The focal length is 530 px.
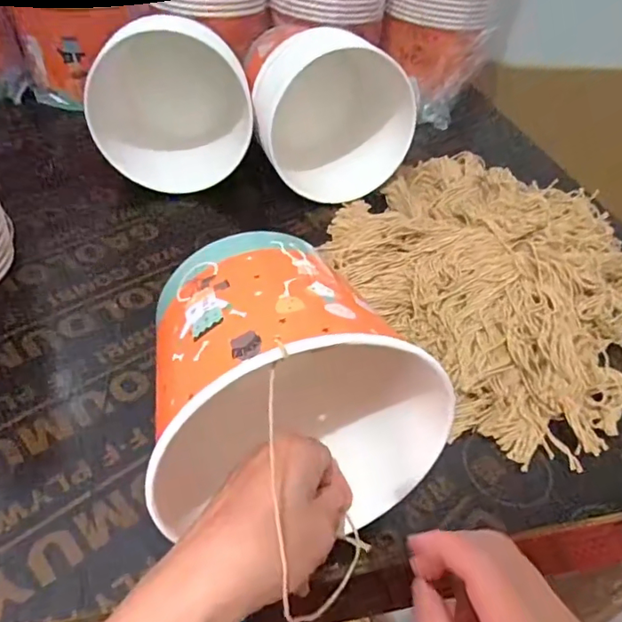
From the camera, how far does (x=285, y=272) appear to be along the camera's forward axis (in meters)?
0.293

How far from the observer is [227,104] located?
681 mm

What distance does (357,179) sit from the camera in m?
0.596

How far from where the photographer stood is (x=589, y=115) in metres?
1.393

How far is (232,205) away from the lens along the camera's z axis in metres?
0.592

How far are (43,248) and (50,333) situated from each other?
11.1 cm

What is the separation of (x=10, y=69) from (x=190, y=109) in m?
0.271

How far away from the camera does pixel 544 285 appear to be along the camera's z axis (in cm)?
45.6

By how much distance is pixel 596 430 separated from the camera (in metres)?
0.412

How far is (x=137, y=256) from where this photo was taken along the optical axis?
512mm

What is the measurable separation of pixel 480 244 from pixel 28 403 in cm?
39.9

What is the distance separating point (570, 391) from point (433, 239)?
18.6 cm

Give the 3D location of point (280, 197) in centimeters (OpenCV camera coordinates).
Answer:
(-3.5, -13.0, 60.7)

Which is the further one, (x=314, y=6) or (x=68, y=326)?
(x=314, y=6)

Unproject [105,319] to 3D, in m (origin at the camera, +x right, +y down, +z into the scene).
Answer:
(-0.175, 0.007, 0.452)

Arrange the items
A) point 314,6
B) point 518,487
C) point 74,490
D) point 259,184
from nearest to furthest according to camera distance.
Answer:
point 74,490
point 518,487
point 259,184
point 314,6

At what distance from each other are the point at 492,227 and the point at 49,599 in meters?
0.449

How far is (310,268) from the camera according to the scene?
305mm

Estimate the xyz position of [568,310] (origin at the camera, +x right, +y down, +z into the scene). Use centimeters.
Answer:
(21.7, 0.0, 44.9)

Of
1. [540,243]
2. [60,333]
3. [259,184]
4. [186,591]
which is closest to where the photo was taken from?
[186,591]

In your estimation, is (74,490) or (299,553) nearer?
(299,553)

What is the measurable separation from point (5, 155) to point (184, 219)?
371 millimetres
